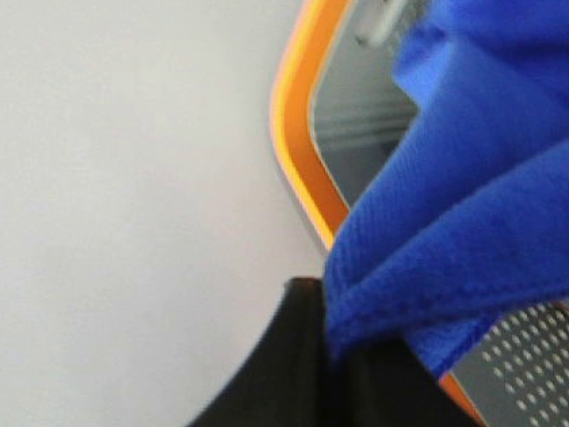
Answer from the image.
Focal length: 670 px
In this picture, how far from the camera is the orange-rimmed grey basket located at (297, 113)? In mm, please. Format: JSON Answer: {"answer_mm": 429}
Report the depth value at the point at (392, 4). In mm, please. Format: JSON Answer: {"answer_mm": 408}
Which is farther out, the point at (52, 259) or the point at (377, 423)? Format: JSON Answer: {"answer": "point at (52, 259)"}
